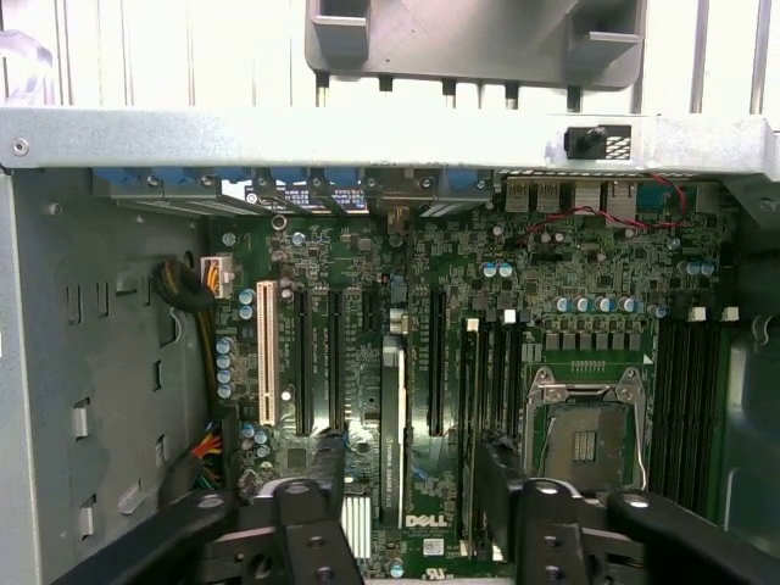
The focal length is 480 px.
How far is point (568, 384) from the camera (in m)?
0.30
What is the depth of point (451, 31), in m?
0.29
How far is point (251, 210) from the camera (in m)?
0.25
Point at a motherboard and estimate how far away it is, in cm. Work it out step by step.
Position in the image: (510, 316)
Endpoints: (218, 392), (660, 369)
Size in the image = √((660 − 218)² + (392 − 369)²) = 443 px
Physical size ≈ 27.4 cm
Depth = focal length × physical size / size in the image = 480 × 27.4 / 443 = 29.7 cm
